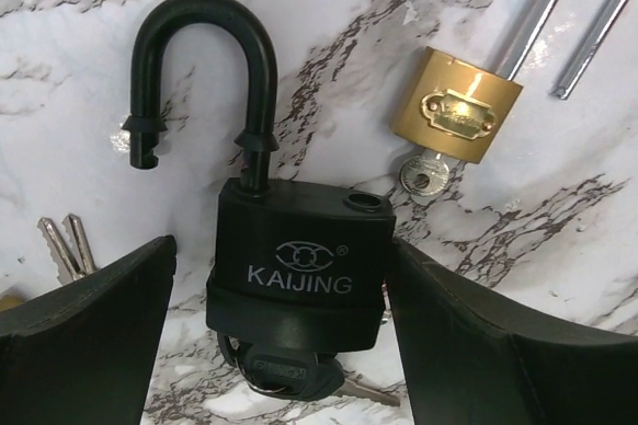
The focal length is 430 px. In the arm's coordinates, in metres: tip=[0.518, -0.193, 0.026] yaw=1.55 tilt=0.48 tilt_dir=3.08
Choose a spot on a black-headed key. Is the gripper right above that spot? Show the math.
Black-headed key: at (288, 370)
Spot straight below the gripper: (278, 245)
Offset right in the image ≈ 0.003 m
Offset up in the image ≈ -0.038 m
Image right, in the arm's axes = (cos(yaw), sin(yaw)) = (cos(1.55), sin(1.55)) = (0.021, 1.000)
Image up, in the arm's axes = (-sin(yaw), cos(yaw)) = (-1.000, 0.021)
Move = offset right * image right + offset up * image up = 0.003 * (0.021, 1.000) + (-0.038) * (-1.000, 0.021) = (0.038, 0.002) m
New position = tip + move = (0.518, -0.193) + (0.038, 0.002) = (0.556, -0.191) m
Distance to move = sqrt(0.038^2 + 0.002^2) = 0.038 m
Lined up (within 0.02 m)? 0.038 >= 0.02, so no
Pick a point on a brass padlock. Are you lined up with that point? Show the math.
Brass padlock: at (455, 104)
Spot straight below the gripper: (278, 245)
Offset right in the image ≈ 0.051 m
Offset up in the image ≈ 0.050 m
Image right, in the arm's axes = (cos(yaw), sin(yaw)) = (cos(1.55), sin(1.55)) = (0.021, 1.000)
Image up, in the arm's axes = (-sin(yaw), cos(yaw)) = (-1.000, 0.021)
Move = offset right * image right + offset up * image up = 0.051 * (0.021, 1.000) + 0.050 * (-1.000, 0.021) = (-0.049, 0.052) m
New position = tip + move = (0.518, -0.193) + (-0.049, 0.052) = (0.469, -0.141) m
Distance to move = sqrt((-0.049)^2 + 0.052^2) = 0.071 m
Lined up (within 0.02 m)? 0.071 >= 0.02, so no
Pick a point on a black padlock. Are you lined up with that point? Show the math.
Black padlock: at (299, 253)
Spot straight below the gripper: (278, 245)
Offset right in the image ≈ 0.007 m
Offset up in the image ≈ 0.011 m
Image right, in the arm's axes = (cos(yaw), sin(yaw)) = (cos(1.55), sin(1.55)) = (0.021, 1.000)
Image up, in the arm's axes = (-sin(yaw), cos(yaw)) = (-1.000, 0.021)
Move = offset right * image right + offset up * image up = 0.007 * (0.021, 1.000) + 0.011 * (-1.000, 0.021) = (-0.011, 0.007) m
New position = tip + move = (0.518, -0.193) + (-0.011, 0.007) = (0.507, -0.186) m
Distance to move = sqrt((-0.011)^2 + 0.007^2) = 0.013 m
Lined up (within 0.02 m)? 0.013 < 0.02, so yes
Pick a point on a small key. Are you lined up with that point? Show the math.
Small key: at (424, 179)
Spot straight below the gripper: (278, 245)
Offset right in the image ≈ 0.049 m
Offset up in the image ≈ 0.023 m
Image right, in the arm's axes = (cos(yaw), sin(yaw)) = (cos(1.55), sin(1.55)) = (0.021, 1.000)
Image up, in the arm's axes = (-sin(yaw), cos(yaw)) = (-1.000, 0.021)
Move = offset right * image right + offset up * image up = 0.049 * (0.021, 1.000) + 0.023 * (-1.000, 0.021) = (-0.022, 0.049) m
New position = tip + move = (0.518, -0.193) + (-0.022, 0.049) = (0.496, -0.144) m
Distance to move = sqrt((-0.022)^2 + 0.049^2) = 0.054 m
Lined up (within 0.02 m)? 0.054 >= 0.02, so no
